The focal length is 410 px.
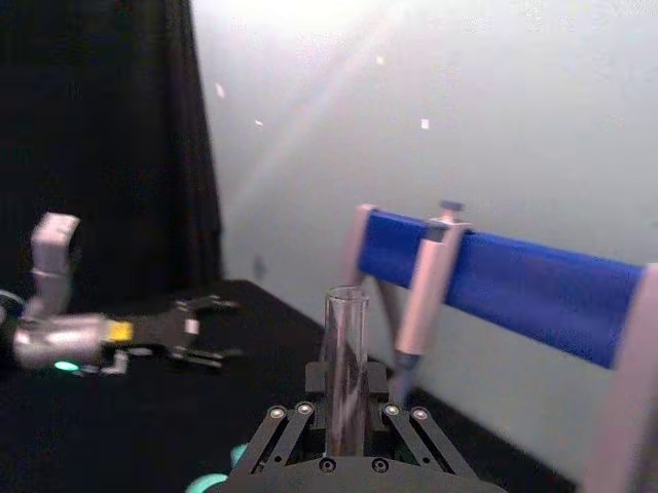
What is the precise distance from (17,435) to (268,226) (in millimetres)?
528

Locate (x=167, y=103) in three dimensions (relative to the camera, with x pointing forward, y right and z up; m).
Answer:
(0.974, -0.386, 0.348)

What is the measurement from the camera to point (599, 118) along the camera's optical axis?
34.3cm

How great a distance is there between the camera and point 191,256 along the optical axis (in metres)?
1.049

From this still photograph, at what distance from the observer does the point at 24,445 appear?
0.473 metres

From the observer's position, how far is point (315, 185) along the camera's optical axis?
70.2 cm

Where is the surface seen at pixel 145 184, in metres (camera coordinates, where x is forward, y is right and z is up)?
(0.981, -0.440, 0.152)

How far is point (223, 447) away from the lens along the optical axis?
1.523 ft

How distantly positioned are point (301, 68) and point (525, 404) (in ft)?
1.922

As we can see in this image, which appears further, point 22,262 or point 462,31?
point 22,262

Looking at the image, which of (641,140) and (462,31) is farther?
(462,31)

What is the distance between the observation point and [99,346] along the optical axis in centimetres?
42.8

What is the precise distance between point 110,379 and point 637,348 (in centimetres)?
63.7

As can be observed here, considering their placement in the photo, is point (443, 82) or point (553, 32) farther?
point (443, 82)

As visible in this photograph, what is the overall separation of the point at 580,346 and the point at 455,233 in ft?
0.395

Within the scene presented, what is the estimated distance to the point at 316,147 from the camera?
2.228 feet

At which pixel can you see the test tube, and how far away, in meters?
[345,358], 0.141 meters

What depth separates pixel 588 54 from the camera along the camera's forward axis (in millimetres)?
342
